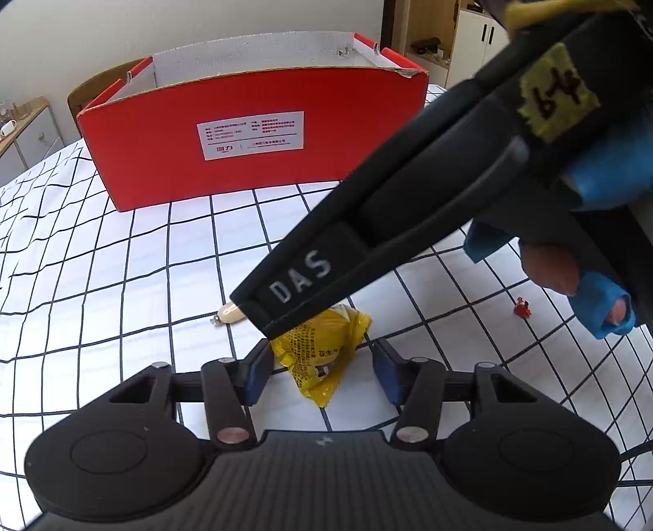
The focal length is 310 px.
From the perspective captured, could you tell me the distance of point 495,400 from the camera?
2.70 inches

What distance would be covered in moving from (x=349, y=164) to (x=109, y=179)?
214 mm

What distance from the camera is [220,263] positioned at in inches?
8.19

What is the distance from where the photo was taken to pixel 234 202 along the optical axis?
0.813ft

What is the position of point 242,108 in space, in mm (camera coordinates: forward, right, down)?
(193, -58, -118)

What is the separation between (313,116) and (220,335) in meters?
0.17

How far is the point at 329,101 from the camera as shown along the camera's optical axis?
201mm

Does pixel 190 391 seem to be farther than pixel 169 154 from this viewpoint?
No

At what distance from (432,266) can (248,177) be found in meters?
0.17

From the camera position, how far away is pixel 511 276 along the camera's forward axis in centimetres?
20.7

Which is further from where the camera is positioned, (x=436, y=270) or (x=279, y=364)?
(x=436, y=270)

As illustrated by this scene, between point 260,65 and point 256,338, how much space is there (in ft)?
1.16

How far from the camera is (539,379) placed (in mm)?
155

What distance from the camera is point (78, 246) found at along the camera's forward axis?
0.709 feet

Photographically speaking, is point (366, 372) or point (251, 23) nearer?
point (366, 372)

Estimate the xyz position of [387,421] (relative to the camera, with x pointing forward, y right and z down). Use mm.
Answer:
(145, 34, 79)

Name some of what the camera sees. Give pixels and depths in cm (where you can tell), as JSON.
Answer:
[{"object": "sausage", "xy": [231, 313]}, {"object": "checked table", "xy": [123, 286], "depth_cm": 19.2}, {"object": "small red scrap", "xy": [523, 307], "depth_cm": 18.1}, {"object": "yellow packet", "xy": [323, 347], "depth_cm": 13.6}]

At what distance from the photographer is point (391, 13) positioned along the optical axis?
209.2 centimetres
